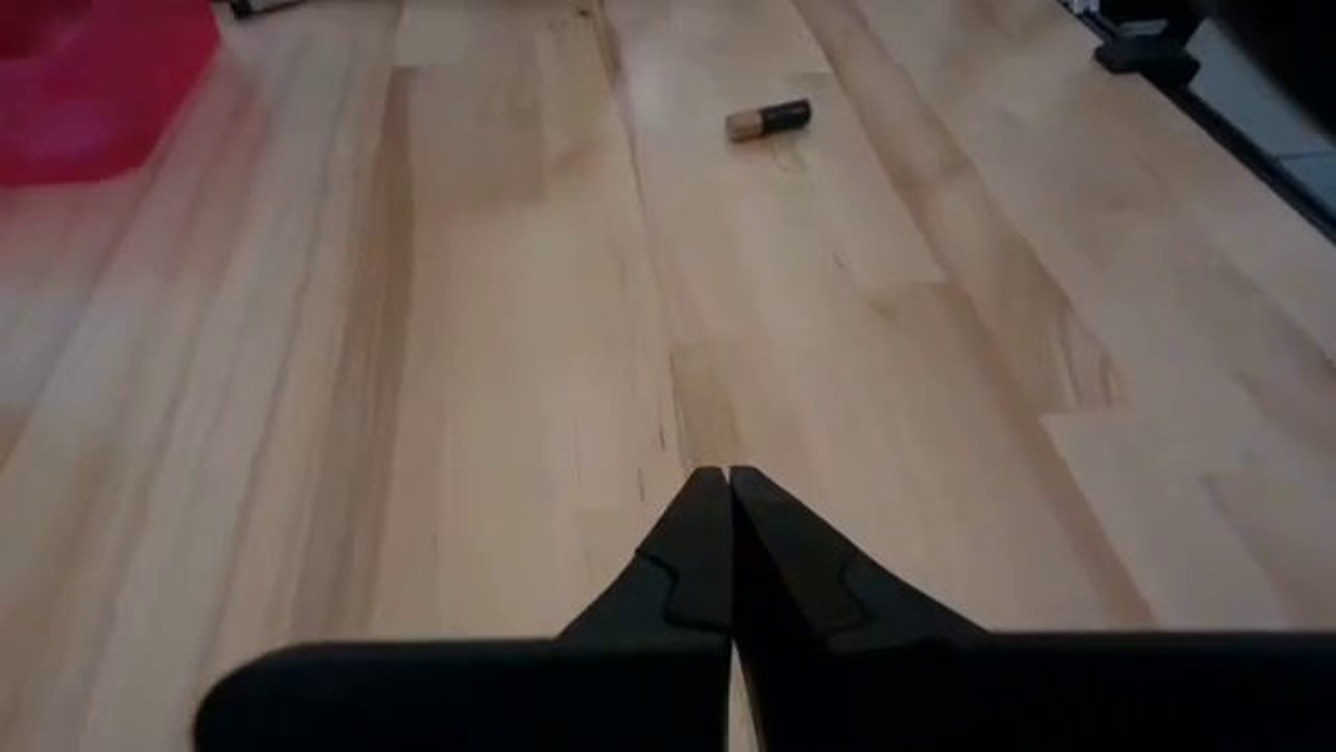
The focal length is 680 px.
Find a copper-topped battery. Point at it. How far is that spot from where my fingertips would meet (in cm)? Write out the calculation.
Where the fingertips would meet: at (735, 500), depth ~ 11.0 cm
Copper-topped battery: at (748, 124), depth ~ 37.7 cm
Forward = object depth - fingertip depth = 37.7 - 11.0 = 26.7 cm
Right of the fingertips ~ 3.2 cm
Down from the fingertips ~ -16.3 cm
Straight-line distance = sqrt(forward**2 + right**2 + down**2) = sqrt(26.7**2 + 3.2**2 + (-16.3)**2) = 31.4 cm
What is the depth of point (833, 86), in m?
0.418
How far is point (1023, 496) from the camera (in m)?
0.245
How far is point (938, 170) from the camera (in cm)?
36.6
